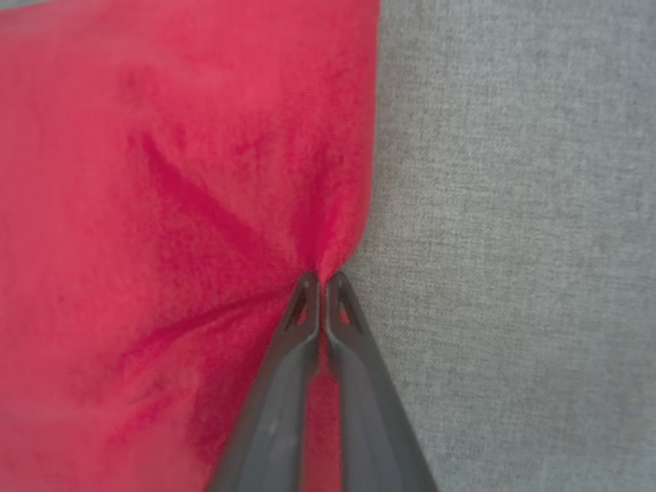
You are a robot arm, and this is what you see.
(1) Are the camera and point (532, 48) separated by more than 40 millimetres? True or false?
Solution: true
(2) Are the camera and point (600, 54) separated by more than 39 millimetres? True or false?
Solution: true
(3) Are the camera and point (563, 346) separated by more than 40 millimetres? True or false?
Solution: true
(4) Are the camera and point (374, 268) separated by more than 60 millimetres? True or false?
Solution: true
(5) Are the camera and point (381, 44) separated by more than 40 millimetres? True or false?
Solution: true
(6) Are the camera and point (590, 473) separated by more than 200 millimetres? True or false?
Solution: false
